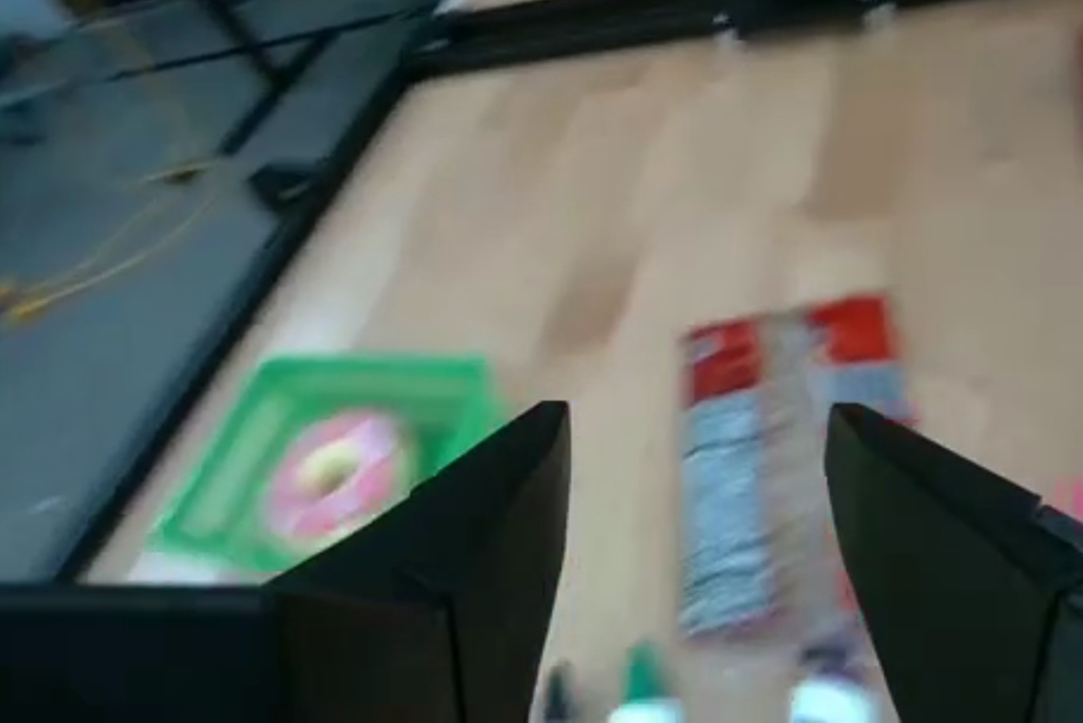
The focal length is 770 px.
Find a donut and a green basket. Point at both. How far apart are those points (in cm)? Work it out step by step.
Donut: pixel (337, 484), depth ≈ 38.7 cm
Green basket: pixel (437, 392), depth ≈ 39.3 cm
Offset in the image plane ≈ 6.8 cm
Depth offset = 39.3 − 38.7 = 0.6 cm
Total distance = √(offset in the image plane² + depth offset²) = √(6.8² + 0.6²) = 6.8 cm
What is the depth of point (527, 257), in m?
0.50
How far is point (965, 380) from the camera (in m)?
0.34
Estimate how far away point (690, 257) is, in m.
0.45
